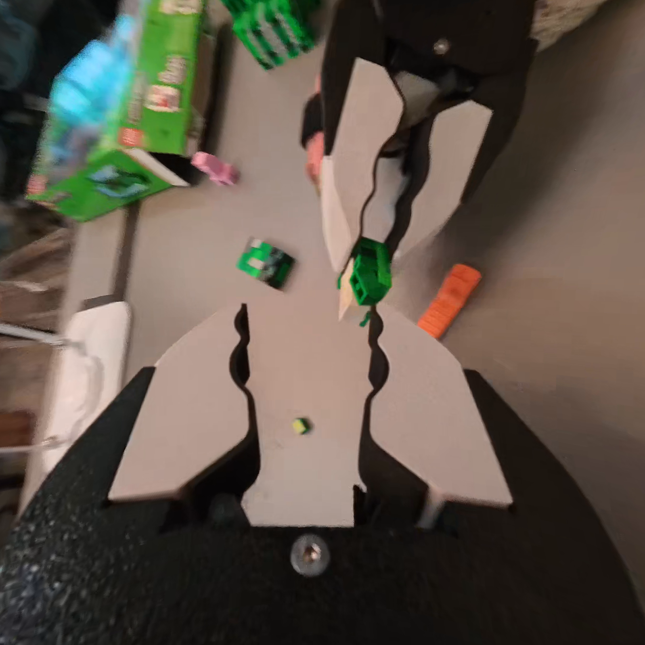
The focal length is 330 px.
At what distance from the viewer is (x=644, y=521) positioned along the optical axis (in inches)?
6.04

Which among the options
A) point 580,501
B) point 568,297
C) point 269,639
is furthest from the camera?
point 568,297

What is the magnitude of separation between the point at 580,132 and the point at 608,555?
9.26 inches

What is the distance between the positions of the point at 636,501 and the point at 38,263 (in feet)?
11.216

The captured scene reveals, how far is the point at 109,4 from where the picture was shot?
90.9 cm

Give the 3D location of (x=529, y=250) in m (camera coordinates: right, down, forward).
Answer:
(0.123, -0.043, 0.202)

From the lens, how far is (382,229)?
0.836 ft

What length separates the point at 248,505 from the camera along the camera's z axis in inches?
10.23

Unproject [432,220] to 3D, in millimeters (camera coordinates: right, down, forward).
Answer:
(53, -50, 165)

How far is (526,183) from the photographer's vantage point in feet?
0.694

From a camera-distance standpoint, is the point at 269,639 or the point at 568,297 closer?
the point at 269,639

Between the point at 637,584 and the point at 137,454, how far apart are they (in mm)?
216

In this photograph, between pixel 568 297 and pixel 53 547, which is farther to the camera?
pixel 568 297

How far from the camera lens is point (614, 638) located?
0.046 metres

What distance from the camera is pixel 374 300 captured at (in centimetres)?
14.7

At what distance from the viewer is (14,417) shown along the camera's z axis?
6.148 ft

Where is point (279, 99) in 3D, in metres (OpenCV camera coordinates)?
(-0.047, -0.237, 0.348)

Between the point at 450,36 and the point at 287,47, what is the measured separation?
0.886 ft

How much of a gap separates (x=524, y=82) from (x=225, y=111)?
0.353m

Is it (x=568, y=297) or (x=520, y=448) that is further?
(x=568, y=297)

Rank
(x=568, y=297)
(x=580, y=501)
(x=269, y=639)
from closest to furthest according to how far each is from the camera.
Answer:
(x=269, y=639) < (x=580, y=501) < (x=568, y=297)

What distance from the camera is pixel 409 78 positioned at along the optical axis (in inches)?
6.43

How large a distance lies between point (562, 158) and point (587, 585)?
231mm
